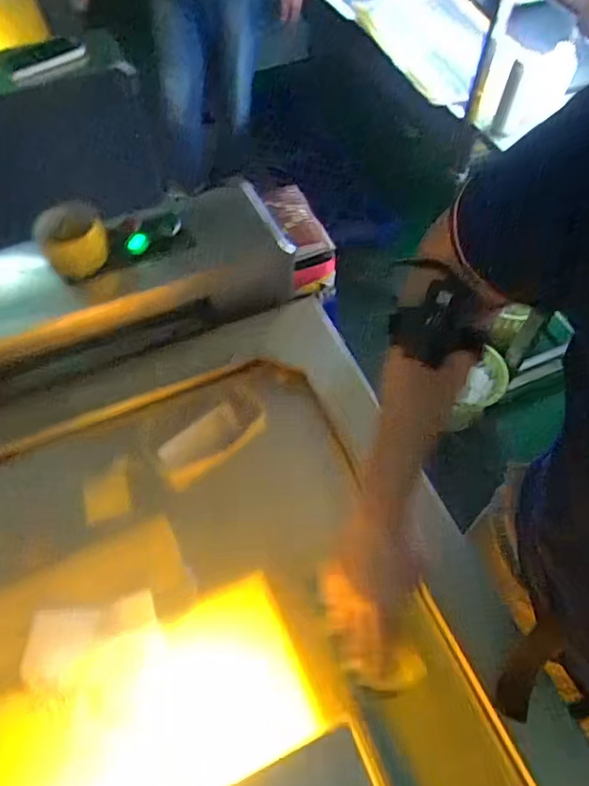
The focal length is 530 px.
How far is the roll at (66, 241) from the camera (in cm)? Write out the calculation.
Opposite edges: (53, 206), (95, 274)
Physical span: about 10.8 cm
Span in the image = sqrt((95 - 53)^2 + (274 - 206)^2) = 80 px
Distance from the camera = focal length * physical span / span in the image = 530 * 10.8 / 80 = 71.5 cm
